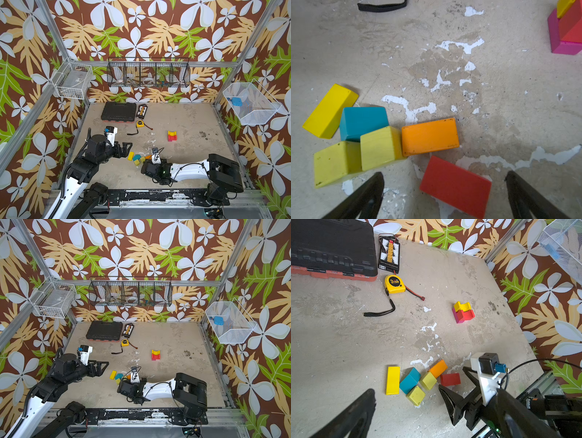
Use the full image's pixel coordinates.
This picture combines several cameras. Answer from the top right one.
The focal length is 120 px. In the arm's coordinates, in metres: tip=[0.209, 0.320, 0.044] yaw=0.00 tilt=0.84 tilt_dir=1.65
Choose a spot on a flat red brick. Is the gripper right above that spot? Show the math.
Flat red brick: at (456, 187)
Where the gripper would land: (444, 176)
Gap right in the image ≈ 0.010 m
Gap up in the image ≈ -0.008 m
Image right, in the arm's axes = (cos(yaw), sin(yaw)) = (cos(0.00), sin(0.00)) = (1.000, 0.000)
Image up, in the arm's axes = (-sin(yaw), cos(yaw)) = (0.000, 1.000)
Move = gap right · image right + gap up · image up = 0.010 · (1.000, 0.000) + (-0.008) · (0.000, 1.000) = (0.010, -0.008) m
Target = tip + move = (0.209, 0.320) + (0.010, -0.008) = (0.219, 0.312) m
Distance to move = √(0.010² + (-0.008)²) = 0.013 m
Lined up (within 0.02 m)? 0.013 < 0.02, so yes
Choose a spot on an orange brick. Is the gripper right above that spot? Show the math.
Orange brick: at (430, 136)
Where the gripper would land: (444, 176)
Gap right in the image ≈ -0.014 m
Gap up in the image ≈ 0.034 m
Image right, in the arm's axes = (cos(yaw), sin(yaw)) = (cos(0.00), sin(0.00)) = (1.000, 0.000)
Image up, in the arm's axes = (-sin(yaw), cos(yaw)) = (0.000, 1.000)
Move = gap right · image right + gap up · image up = -0.014 · (1.000, 0.000) + 0.034 · (0.000, 1.000) = (-0.014, 0.034) m
Target = tip + move = (0.209, 0.320) + (-0.014, 0.034) = (0.195, 0.354) m
Distance to move = √((-0.014)² + 0.034²) = 0.037 m
Lined up (within 0.02 m)? 0.037 ≥ 0.02, so no
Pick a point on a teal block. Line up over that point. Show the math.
Teal block: at (363, 122)
Where the gripper would land: (444, 176)
Gap right in the image ≈ -0.086 m
Gap up in the image ≈ 0.048 m
Image right, in the arm's axes = (cos(yaw), sin(yaw)) = (cos(0.00), sin(0.00)) = (1.000, 0.000)
Image up, in the arm's axes = (-sin(yaw), cos(yaw)) = (0.000, 1.000)
Move = gap right · image right + gap up · image up = -0.086 · (1.000, 0.000) + 0.048 · (0.000, 1.000) = (-0.086, 0.048) m
Target = tip + move = (0.209, 0.320) + (-0.086, 0.048) = (0.123, 0.368) m
Distance to move = √((-0.086)² + 0.048²) = 0.098 m
Lined up before the move (within 0.02 m)? 0.098 ≥ 0.02, so no
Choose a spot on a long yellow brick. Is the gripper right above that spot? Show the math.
Long yellow brick: at (330, 111)
Where the gripper would land: (444, 176)
Gap right in the image ≈ -0.131 m
Gap up in the image ≈ 0.063 m
Image right, in the arm's axes = (cos(yaw), sin(yaw)) = (cos(0.00), sin(0.00)) = (1.000, 0.000)
Image up, in the arm's axes = (-sin(yaw), cos(yaw)) = (0.000, 1.000)
Move = gap right · image right + gap up · image up = -0.131 · (1.000, 0.000) + 0.063 · (0.000, 1.000) = (-0.131, 0.063) m
Target = tip + move = (0.209, 0.320) + (-0.131, 0.063) = (0.078, 0.383) m
Distance to move = √((-0.131)² + 0.063²) = 0.145 m
Lined up (within 0.02 m)? 0.145 ≥ 0.02, so no
